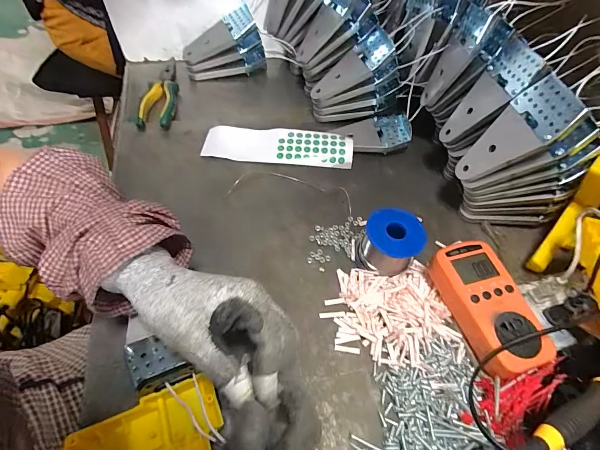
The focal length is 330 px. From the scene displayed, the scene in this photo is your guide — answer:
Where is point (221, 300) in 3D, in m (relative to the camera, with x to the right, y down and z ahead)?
(-0.056, 0.054, 0.242)

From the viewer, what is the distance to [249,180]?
45.1 cm

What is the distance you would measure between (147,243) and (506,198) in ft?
1.361

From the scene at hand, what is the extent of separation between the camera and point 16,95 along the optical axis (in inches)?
65.69

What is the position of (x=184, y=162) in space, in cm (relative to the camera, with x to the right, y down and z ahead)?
(-16.3, -8.9, 47.2)

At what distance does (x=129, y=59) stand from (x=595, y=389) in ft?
2.583

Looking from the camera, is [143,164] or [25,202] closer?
[25,202]

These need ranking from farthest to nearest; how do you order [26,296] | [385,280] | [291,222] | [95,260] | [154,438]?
1. [26,296]
2. [291,222]
3. [385,280]
4. [154,438]
5. [95,260]

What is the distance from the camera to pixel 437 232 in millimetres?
453

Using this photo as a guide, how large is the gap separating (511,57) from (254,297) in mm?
412

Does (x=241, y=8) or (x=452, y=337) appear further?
(x=241, y=8)

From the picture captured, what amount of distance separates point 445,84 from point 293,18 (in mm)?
275

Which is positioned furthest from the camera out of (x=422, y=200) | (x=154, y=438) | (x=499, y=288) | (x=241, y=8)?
(x=241, y=8)

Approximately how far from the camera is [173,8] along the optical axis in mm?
545

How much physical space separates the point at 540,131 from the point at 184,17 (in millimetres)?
561

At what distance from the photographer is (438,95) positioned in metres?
0.464

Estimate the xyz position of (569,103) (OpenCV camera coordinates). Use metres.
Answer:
(0.268, -0.121, 0.316)

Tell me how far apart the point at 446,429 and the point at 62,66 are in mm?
1259

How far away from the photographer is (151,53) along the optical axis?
0.606m

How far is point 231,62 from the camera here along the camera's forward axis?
0.572 m

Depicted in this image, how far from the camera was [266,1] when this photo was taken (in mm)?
550

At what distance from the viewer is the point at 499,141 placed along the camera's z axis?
0.372 metres
